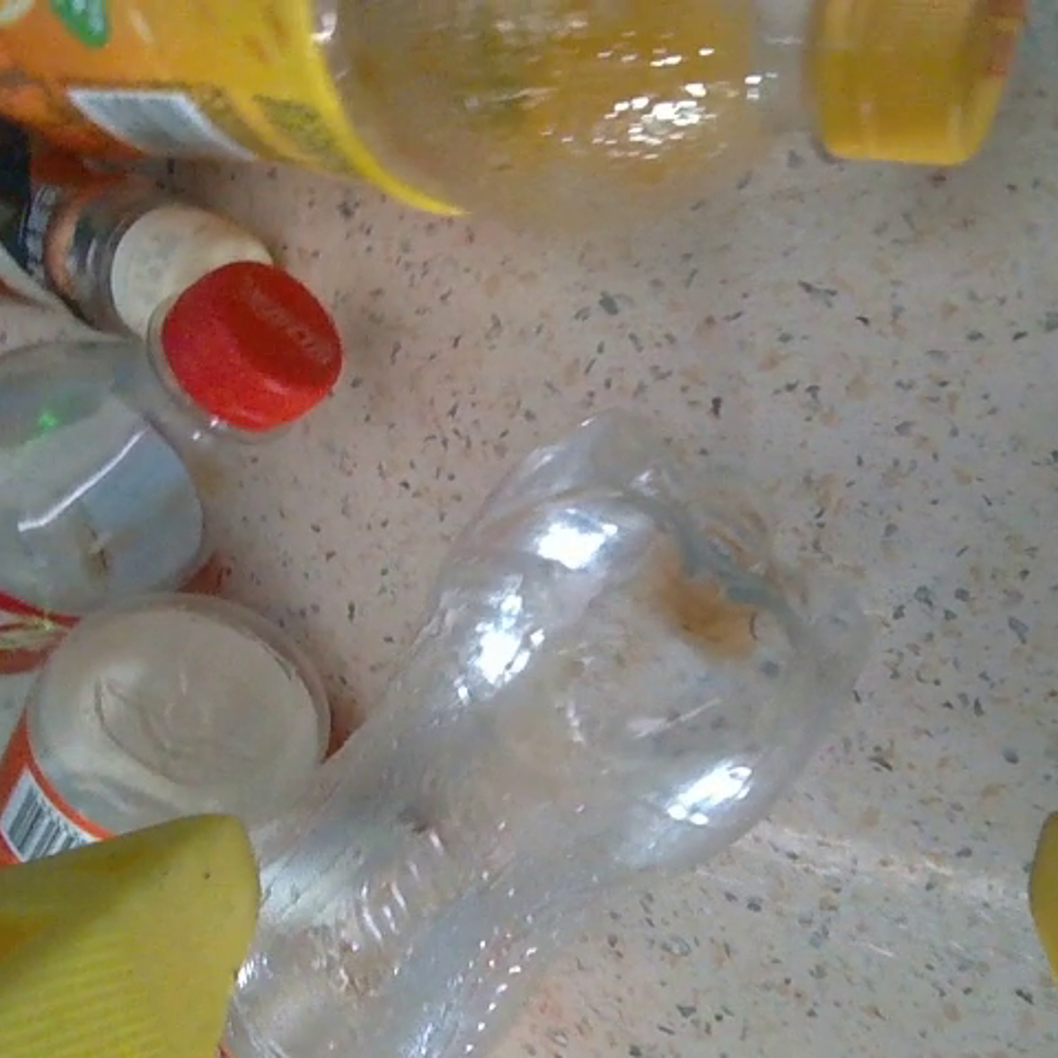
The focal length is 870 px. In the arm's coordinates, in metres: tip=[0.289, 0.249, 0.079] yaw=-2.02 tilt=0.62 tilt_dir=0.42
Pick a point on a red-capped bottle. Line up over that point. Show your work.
Red-capped bottle: pixel (54, 486)
Where the gripper would land: (822, 706)
Gap right in the image ≈ -0.149 m
Gap up in the image ≈ 0.040 m
Image right, in the arm's axes = (cos(yaw), sin(yaw)) = (cos(-2.02), sin(-2.02)) = (-0.434, -0.901)
Image up, in the arm's axes = (-sin(yaw), cos(yaw)) = (0.901, -0.434)
Move = gap right × image right + gap up × image up = -0.149 × (-0.434, -0.901) + 0.040 × (0.901, -0.434) = (0.101, 0.117) m
New position = tip + move = (0.289, 0.249) + (0.101, 0.117) = (0.390, 0.366) m
Length of the move = √(0.101² + 0.117²) = 0.155 m
Lined up already (within 0.02 m)? 0.155 ≥ 0.02, so no
